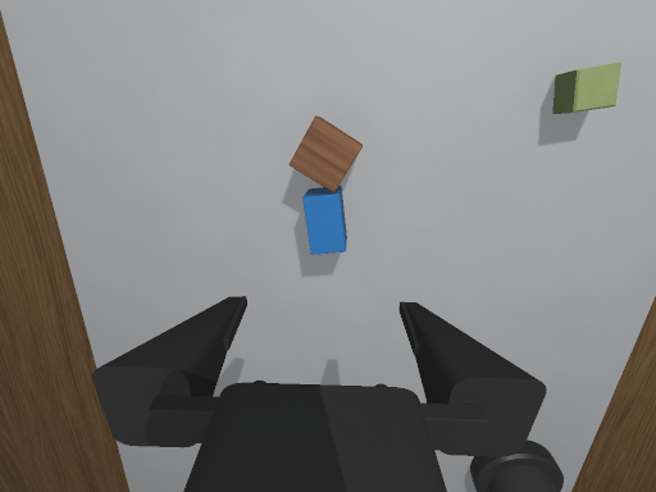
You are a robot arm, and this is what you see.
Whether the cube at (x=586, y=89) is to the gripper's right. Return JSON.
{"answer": true}
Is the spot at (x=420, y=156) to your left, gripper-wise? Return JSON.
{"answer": false}
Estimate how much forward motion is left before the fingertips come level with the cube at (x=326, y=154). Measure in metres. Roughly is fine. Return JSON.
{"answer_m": 0.10}
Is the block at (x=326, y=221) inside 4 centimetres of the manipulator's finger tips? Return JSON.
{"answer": false}
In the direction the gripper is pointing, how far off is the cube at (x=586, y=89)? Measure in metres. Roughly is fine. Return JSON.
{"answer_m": 0.10}
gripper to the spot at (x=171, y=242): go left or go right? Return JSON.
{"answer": "left"}
